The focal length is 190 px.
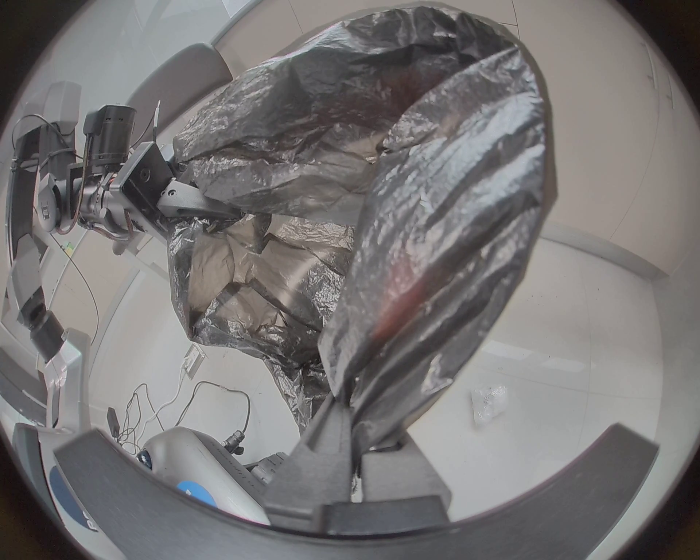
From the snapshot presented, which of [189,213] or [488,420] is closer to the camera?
[189,213]

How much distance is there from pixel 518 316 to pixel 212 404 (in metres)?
0.882

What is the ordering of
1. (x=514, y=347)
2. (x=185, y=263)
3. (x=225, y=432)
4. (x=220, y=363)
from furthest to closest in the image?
(x=220, y=363)
(x=225, y=432)
(x=514, y=347)
(x=185, y=263)

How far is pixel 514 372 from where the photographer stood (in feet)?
0.983

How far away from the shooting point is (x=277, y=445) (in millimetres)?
339

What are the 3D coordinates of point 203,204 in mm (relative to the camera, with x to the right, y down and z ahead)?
(-116, -59, 119)

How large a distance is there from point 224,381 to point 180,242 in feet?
1.815

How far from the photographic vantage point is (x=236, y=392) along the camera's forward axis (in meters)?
0.439

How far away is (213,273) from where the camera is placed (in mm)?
137

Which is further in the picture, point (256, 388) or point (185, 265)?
point (256, 388)

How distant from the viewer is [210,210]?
0.122 meters

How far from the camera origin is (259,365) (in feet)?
1.567

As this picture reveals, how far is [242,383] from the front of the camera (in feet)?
1.485

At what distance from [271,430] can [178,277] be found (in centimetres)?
45.1

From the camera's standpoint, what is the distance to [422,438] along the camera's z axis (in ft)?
0.960

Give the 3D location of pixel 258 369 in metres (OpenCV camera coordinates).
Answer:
(-0.259, 0.254, 0.467)

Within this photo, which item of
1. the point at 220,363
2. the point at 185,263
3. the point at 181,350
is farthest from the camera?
the point at 181,350

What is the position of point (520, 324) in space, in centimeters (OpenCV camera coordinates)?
(40.4, 10.7, 34.8)

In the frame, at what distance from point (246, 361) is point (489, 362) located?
2.086 feet

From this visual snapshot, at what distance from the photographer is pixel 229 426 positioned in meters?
0.382

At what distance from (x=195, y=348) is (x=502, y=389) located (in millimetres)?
937

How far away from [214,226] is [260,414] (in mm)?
486

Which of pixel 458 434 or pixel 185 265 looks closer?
pixel 185 265
